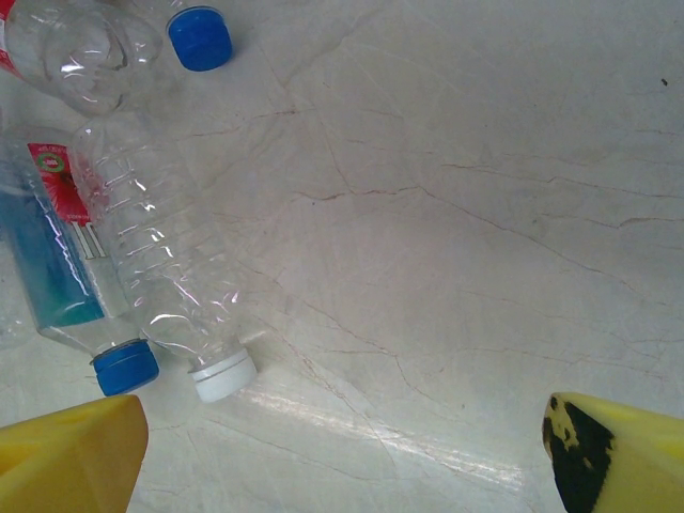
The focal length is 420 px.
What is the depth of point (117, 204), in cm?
21.1
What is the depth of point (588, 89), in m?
0.186
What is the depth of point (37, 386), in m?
0.296
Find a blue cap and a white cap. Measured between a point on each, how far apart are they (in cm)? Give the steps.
Blue cap: at (198, 31), depth ≈ 21.6 cm
White cap: at (233, 373), depth ≈ 21.5 cm
Difference in the image plane ≈ 17.8 cm
Depth difference = 21.6 − 21.5 = 0.1 cm
Distance = √(difference in the image plane² + depth difference²) = √(17.8² + 0.1²) = 17.8 cm
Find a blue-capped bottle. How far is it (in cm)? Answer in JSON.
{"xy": [79, 307], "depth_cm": 22.0}
